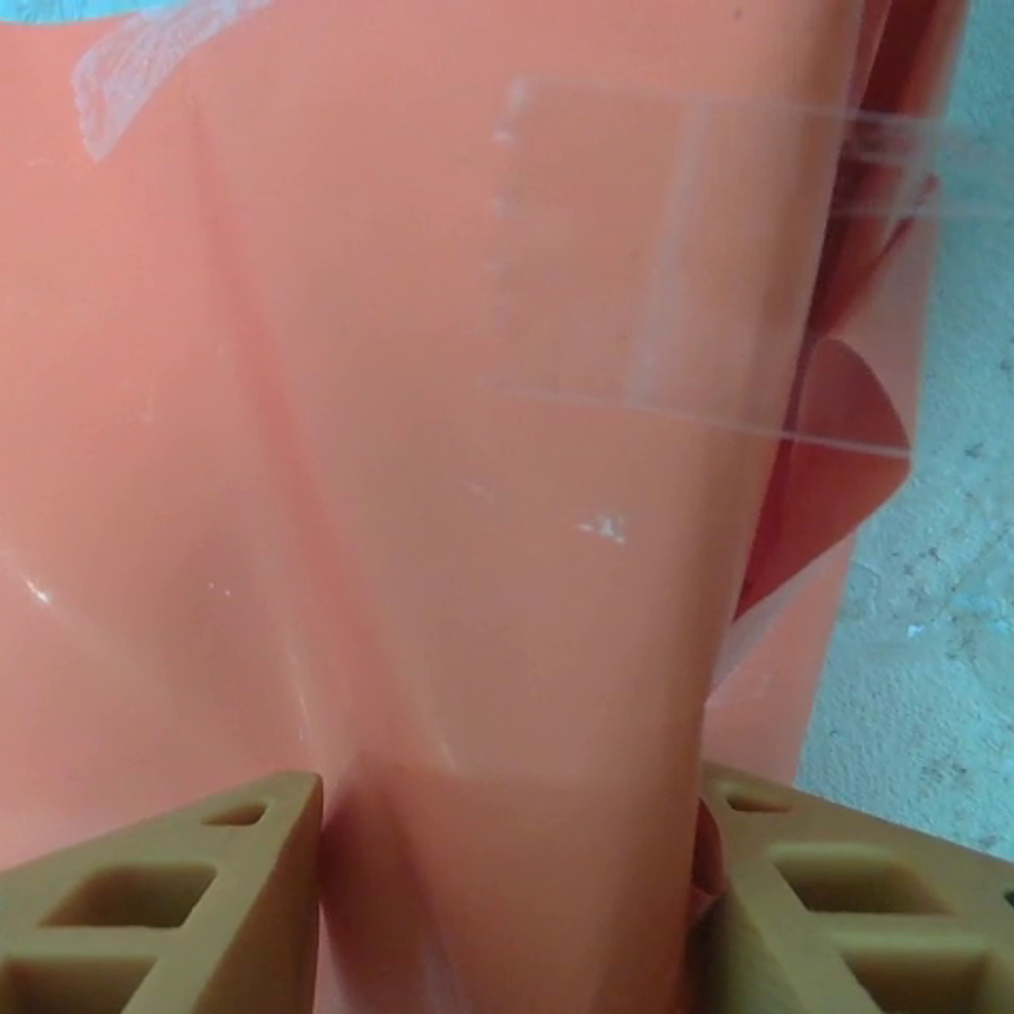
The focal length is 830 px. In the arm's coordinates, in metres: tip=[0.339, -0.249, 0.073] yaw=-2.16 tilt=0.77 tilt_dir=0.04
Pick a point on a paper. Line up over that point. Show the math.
Paper: pixel (237, 421)
Spot straight below the gripper: (502, 813)
Error right in the image: about -0.034 m
Error up in the image: about 0.047 m
Image right, in the arm's axes = (cos(yaw), sin(yaw)) = (cos(-2.16), sin(-2.16)) = (-0.556, -0.831)
Image up, in the arm's axes = (-sin(yaw), cos(yaw)) = (0.831, -0.556)
Move = error right * image right + error up * image up = -0.034 * (-0.556, -0.831) + 0.047 * (0.831, -0.556) = (0.058, 0.002) m
New position = tip + move = (0.339, -0.249) + (0.058, 0.002) = (0.397, -0.247) m
Distance to move = sqrt(0.058^2 + 0.002^2) = 0.058 m
Lined up before the move (within 0.02 m)? 0.058 >= 0.02, so no
